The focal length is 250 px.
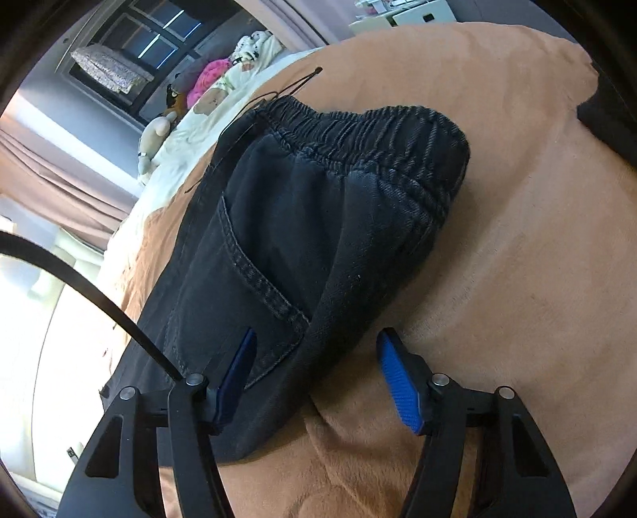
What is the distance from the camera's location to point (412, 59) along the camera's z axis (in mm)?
187

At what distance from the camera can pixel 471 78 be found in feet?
0.450

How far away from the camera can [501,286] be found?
0.289 ft

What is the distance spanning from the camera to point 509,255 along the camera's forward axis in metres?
0.088

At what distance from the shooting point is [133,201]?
1.062 m

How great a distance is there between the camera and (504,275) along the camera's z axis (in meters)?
0.088

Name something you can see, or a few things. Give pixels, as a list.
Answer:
- soft orange blanket (518,239)
